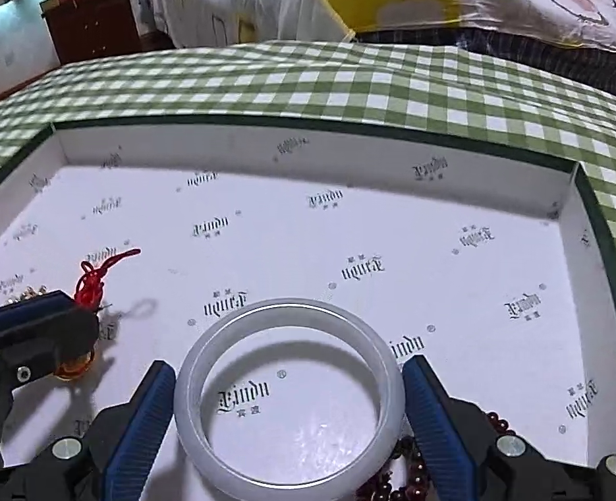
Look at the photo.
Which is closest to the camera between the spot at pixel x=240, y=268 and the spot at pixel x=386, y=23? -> the spot at pixel x=240, y=268
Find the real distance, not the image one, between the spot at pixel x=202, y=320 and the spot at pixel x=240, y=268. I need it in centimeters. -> 3.0 cm
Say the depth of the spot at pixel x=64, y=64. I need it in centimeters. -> 162.6 cm
